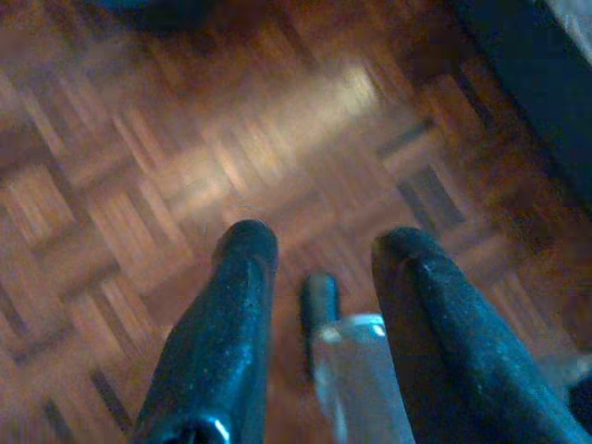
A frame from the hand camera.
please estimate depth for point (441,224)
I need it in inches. 25.8 in.
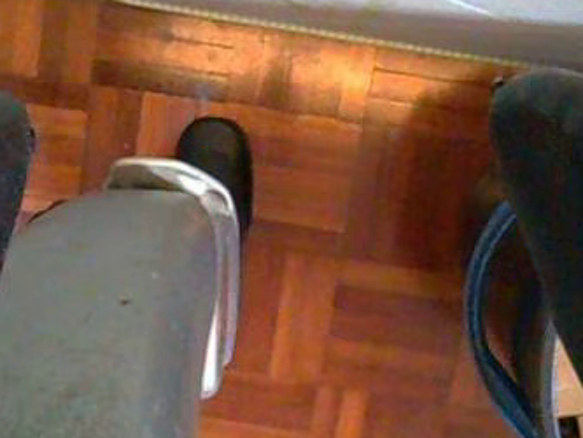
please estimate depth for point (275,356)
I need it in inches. 26.8 in.
